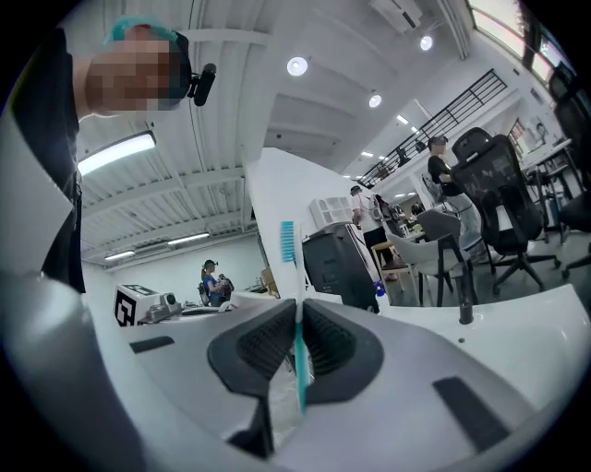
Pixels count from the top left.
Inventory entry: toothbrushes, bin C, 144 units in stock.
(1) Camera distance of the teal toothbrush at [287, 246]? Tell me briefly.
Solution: Roughly 0.11 m from the viewpoint.
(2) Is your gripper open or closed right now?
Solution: My gripper is closed, with its jaws pinched around a thin object.
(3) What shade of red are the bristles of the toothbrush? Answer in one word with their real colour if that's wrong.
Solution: Teal
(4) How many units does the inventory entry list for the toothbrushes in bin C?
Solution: The entry lists 144 units.
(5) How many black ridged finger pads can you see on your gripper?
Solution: There are two black ridged finger pads.
